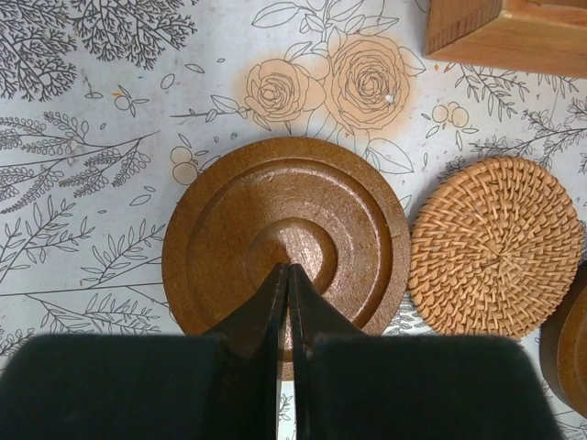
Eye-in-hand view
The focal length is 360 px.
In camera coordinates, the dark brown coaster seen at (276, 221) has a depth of 151 mm.
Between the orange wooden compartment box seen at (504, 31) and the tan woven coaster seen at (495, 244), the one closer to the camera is the orange wooden compartment box.
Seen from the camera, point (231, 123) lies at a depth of 150 mm.
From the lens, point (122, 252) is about 151 mm away.
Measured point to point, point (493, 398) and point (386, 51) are 157 mm apart.
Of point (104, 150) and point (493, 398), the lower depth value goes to point (493, 398).
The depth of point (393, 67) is 158 mm.
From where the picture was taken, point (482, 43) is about 135 mm away.
